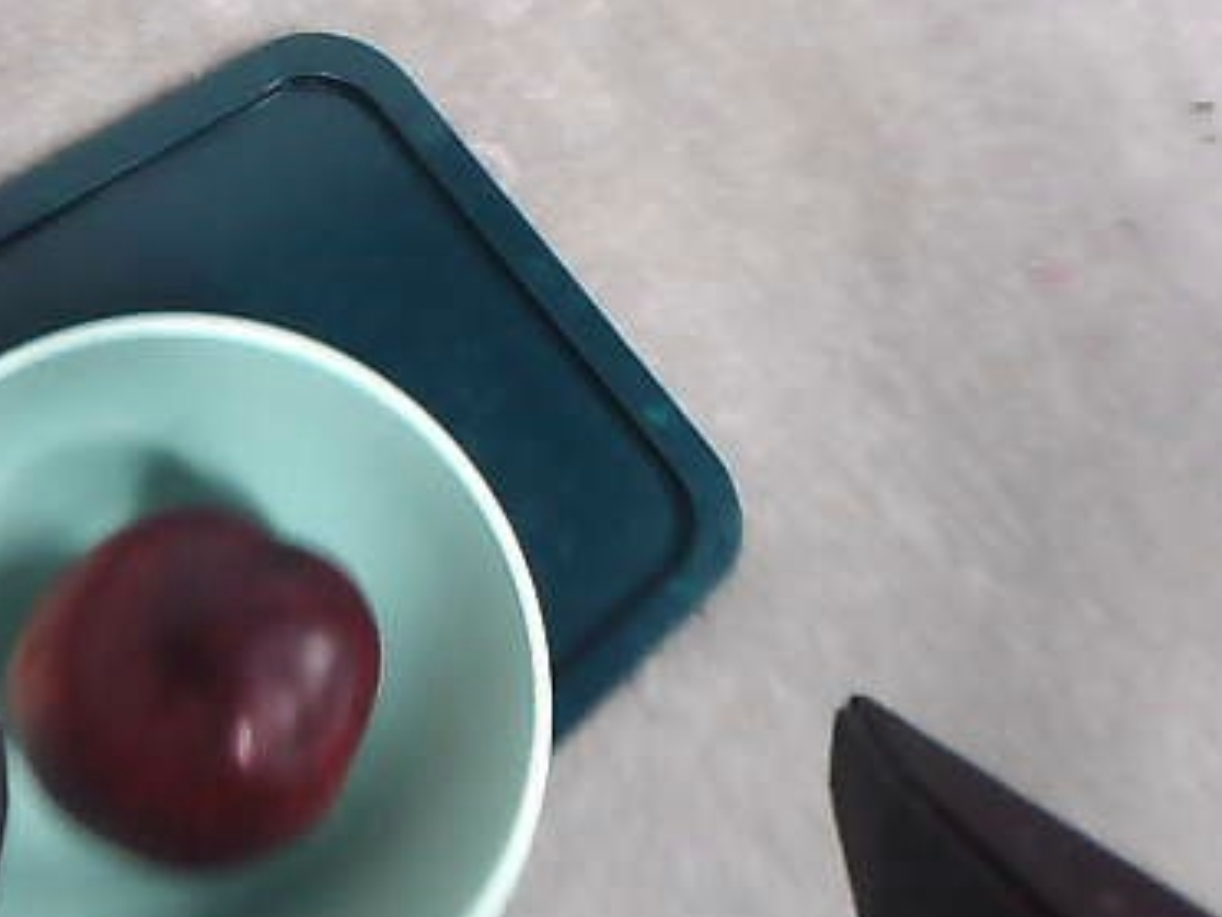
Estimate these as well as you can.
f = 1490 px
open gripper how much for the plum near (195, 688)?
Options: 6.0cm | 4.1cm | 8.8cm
6.0cm
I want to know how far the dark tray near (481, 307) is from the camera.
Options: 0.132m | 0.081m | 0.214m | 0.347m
0.347m
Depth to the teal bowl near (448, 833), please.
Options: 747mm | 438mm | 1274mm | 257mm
257mm
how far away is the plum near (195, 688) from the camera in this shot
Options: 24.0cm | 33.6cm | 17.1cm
24.0cm
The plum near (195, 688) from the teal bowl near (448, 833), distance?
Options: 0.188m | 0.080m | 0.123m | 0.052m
0.052m
